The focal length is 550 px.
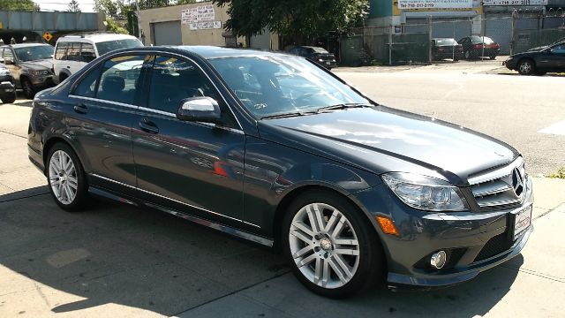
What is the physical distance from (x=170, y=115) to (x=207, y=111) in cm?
57

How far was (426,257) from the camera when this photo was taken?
330 centimetres

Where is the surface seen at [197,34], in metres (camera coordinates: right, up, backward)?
(-7.73, 11.33, -50.31)

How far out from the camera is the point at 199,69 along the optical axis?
4.48 metres

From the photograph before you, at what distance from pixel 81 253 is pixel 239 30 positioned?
117 feet

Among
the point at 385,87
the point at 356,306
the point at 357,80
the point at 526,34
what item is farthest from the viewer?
the point at 526,34

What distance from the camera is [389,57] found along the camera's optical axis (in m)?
35.3

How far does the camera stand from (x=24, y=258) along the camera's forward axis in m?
4.46

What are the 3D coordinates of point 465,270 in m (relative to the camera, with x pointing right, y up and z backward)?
(1.13, -0.69, -3.41)

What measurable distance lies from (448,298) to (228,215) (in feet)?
5.40

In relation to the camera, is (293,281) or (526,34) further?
(526,34)

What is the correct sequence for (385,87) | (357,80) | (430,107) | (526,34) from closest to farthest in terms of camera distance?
1. (430,107)
2. (385,87)
3. (357,80)
4. (526,34)

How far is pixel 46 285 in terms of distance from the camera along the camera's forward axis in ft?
13.0

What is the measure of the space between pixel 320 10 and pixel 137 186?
1263 inches

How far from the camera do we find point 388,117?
4504mm

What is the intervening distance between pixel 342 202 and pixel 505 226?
1.05 m

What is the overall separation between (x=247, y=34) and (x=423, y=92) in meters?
24.2

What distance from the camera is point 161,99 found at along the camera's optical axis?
184 inches

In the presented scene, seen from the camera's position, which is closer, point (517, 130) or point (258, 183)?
point (258, 183)

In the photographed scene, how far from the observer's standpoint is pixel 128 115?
4.83m

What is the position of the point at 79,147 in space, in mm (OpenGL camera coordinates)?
(-1950, 106, -5312)

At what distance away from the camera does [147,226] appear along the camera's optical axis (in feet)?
17.1

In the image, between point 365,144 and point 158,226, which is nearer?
point 365,144
